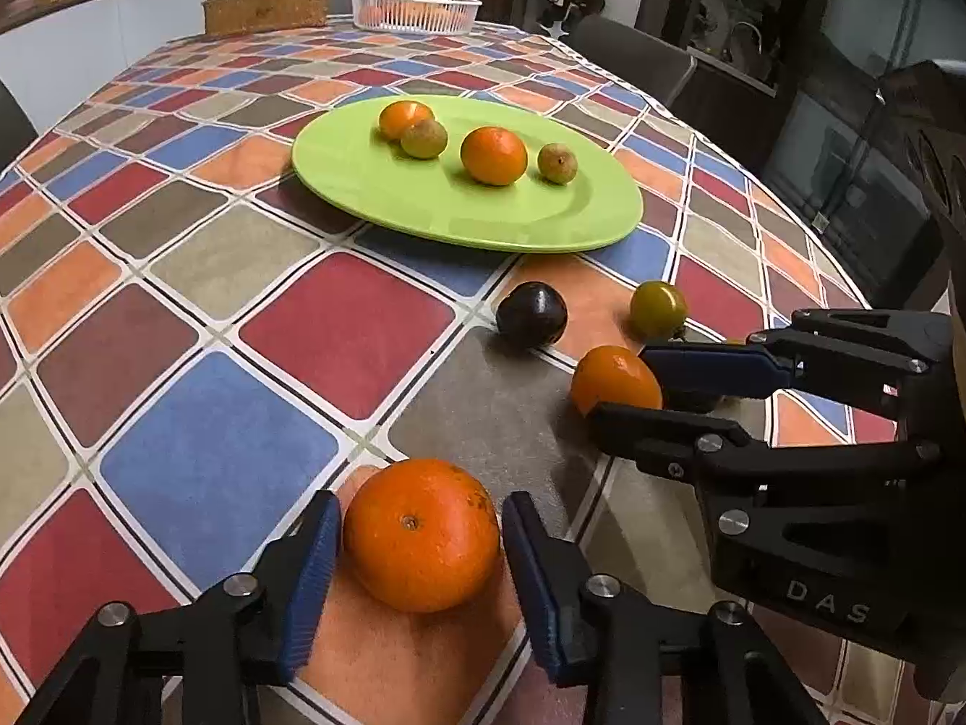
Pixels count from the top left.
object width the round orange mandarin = 3.6 cm
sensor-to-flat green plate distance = 21.7 cm
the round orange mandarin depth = 9.8 cm
